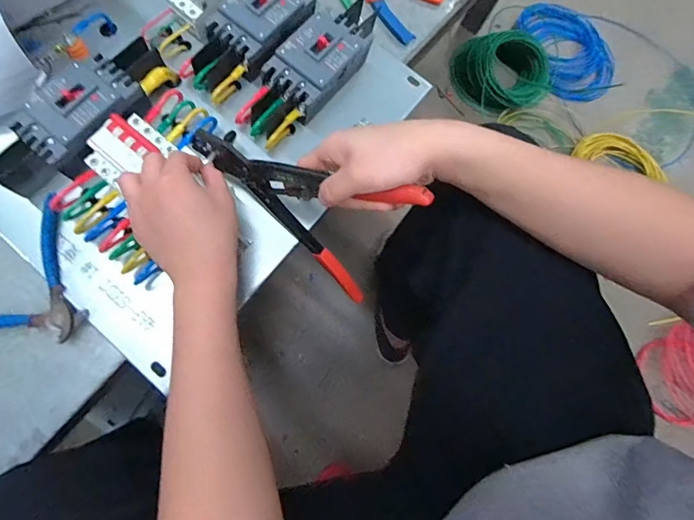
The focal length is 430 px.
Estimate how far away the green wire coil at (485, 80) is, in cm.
108.9
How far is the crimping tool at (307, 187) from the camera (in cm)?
45.5
